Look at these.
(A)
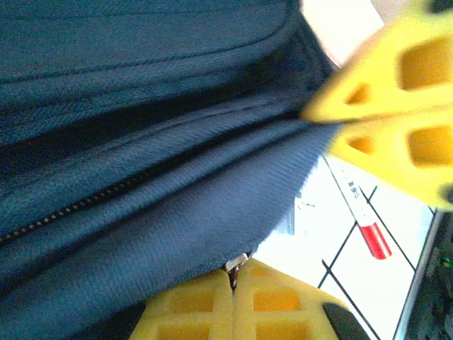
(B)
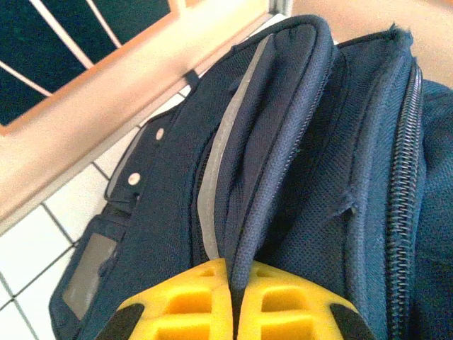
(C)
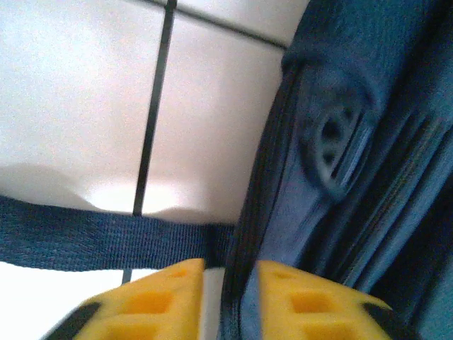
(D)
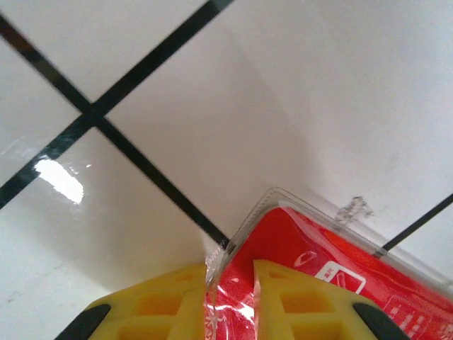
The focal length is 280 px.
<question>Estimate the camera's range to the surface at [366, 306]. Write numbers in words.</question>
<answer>Sixty-three millimetres.</answer>
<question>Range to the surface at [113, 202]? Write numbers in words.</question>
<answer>Seventy-four millimetres.</answer>
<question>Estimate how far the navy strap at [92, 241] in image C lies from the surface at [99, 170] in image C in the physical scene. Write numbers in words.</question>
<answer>Thirty millimetres.</answer>
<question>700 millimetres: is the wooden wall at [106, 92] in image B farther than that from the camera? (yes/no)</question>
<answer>No.</answer>
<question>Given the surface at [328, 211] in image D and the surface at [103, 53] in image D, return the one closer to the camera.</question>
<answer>The surface at [103, 53] in image D.</answer>
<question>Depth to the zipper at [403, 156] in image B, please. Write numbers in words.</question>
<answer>Eighty-nine millimetres.</answer>
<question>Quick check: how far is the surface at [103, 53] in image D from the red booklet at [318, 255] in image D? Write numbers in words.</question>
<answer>Eighty-one millimetres.</answer>
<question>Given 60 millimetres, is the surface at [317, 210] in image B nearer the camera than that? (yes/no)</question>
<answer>No.</answer>
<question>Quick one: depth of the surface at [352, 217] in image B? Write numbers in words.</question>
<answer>Seventy-eight millimetres.</answer>
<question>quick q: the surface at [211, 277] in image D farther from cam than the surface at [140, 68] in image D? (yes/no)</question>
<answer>Yes.</answer>
